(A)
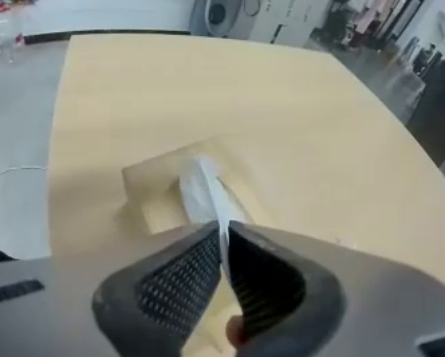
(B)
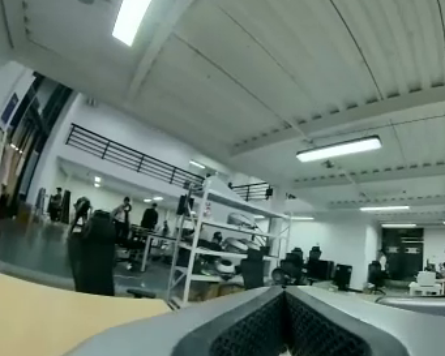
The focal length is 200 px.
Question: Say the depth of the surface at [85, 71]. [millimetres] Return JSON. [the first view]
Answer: {"estimate_mm": 332}

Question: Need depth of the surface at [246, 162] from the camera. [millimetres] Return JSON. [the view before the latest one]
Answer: {"estimate_mm": 351}

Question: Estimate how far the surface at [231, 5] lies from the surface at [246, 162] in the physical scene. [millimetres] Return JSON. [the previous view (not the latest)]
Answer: {"estimate_mm": 1761}

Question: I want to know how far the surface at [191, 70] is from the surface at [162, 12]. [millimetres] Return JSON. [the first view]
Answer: {"estimate_mm": 1944}

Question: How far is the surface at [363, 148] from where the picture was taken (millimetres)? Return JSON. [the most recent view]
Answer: {"estimate_mm": 1863}

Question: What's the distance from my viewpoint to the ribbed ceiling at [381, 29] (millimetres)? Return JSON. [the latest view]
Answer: {"estimate_mm": 971}

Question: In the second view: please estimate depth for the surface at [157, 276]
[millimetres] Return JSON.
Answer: {"estimate_mm": 3576}

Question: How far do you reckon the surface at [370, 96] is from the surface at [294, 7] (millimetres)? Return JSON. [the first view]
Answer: {"estimate_mm": 1602}

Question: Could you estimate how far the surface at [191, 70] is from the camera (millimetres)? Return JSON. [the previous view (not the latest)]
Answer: {"estimate_mm": 418}

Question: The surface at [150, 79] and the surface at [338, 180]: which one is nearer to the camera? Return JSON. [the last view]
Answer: {"estimate": "surface at [150, 79]"}

